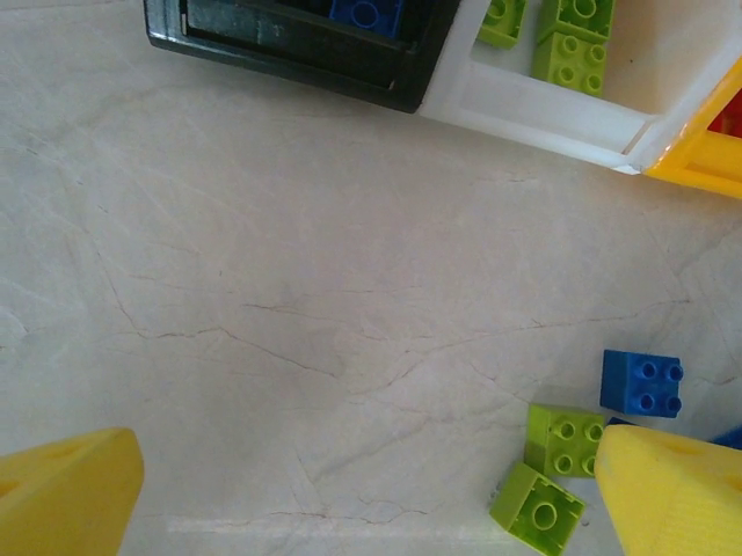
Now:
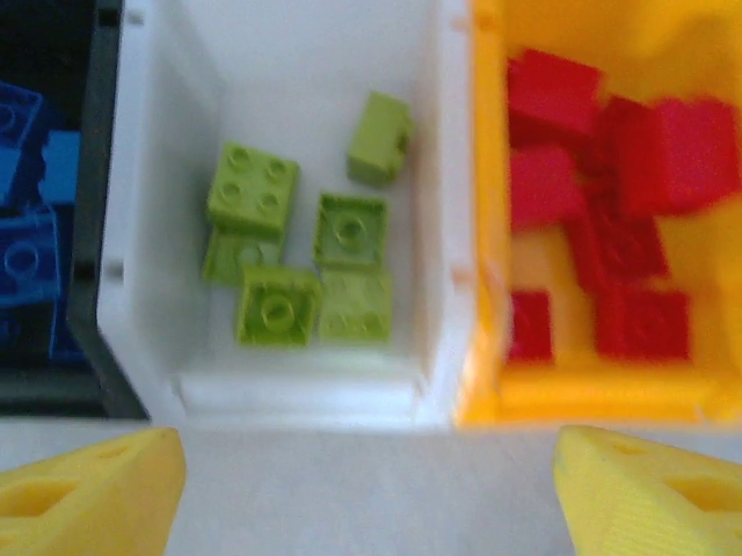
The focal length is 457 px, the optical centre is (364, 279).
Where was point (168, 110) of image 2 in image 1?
out of view
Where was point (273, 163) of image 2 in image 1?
out of view
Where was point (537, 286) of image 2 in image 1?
hidden
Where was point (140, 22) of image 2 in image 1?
out of view
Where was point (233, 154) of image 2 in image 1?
out of view
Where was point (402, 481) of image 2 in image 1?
[573, 232]
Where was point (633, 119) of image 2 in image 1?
out of view
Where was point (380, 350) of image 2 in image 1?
hidden
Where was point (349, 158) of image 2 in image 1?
out of view
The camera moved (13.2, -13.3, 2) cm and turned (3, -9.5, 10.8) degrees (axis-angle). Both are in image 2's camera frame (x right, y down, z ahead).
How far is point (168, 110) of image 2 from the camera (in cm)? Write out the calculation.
Same point in image 1: out of view, so can't triangulate
Depth ≈ 17.2 cm
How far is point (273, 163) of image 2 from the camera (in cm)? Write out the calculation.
Same point in image 1: out of view, so can't triangulate
Depth ≈ 19.6 cm
